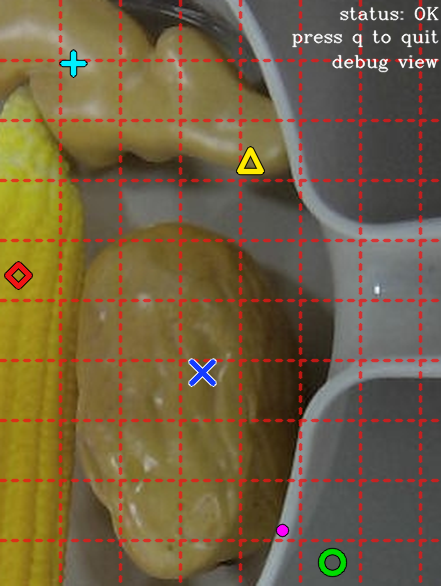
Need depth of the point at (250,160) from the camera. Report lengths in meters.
roughly 0.210 m

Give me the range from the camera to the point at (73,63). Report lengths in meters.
roughly 0.218 m

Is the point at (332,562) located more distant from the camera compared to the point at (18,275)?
yep

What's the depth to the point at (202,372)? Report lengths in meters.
roughly 0.203 m

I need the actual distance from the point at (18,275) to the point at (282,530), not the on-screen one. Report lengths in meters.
roughly 0.094 m

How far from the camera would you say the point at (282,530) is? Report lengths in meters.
roughly 0.174 m

